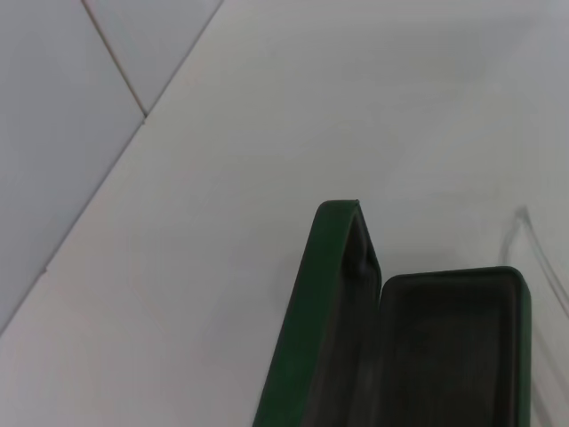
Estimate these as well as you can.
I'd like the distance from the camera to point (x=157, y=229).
33 cm
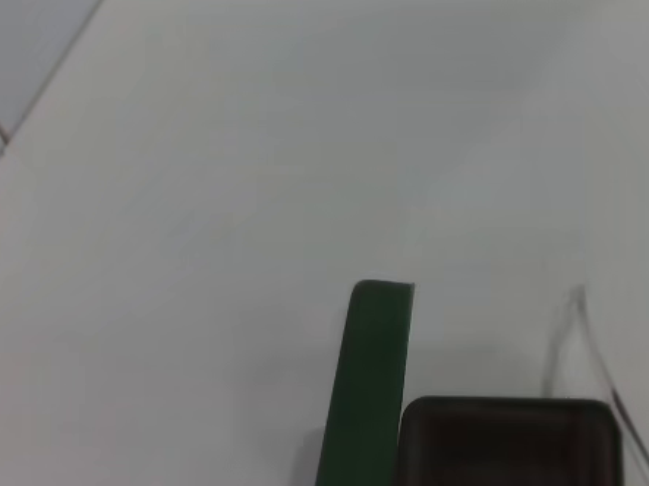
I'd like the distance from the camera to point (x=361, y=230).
34 cm
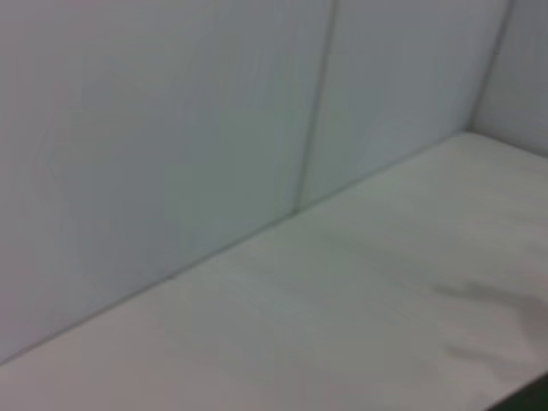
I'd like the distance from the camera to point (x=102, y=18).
24 cm
